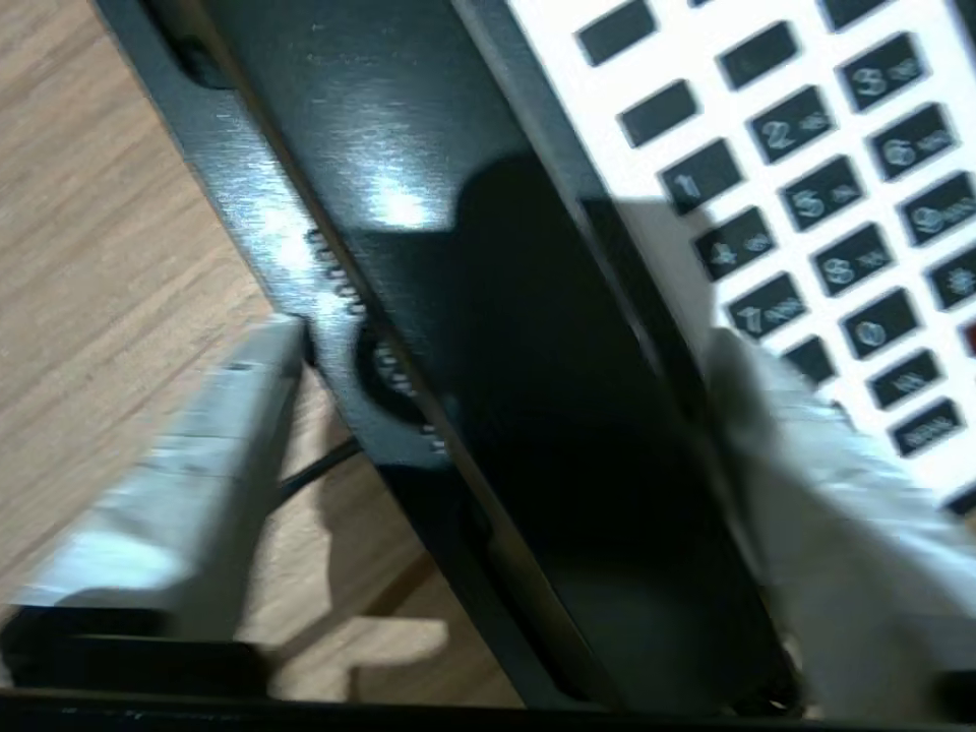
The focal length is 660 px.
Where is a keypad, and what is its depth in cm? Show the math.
Location: (841, 204)
Edges: (790, 212), (853, 175)
Apparent size = √((853 - 790)² + (212 - 175)²) = 73 px
Actual size ≈ 1.3 cm
Depth = focal length · actual size / apparent size = 660 · 1.3 / 73 = 11.8 cm
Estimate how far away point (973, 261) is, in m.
0.13
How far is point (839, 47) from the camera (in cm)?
11.9
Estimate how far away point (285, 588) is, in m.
0.19
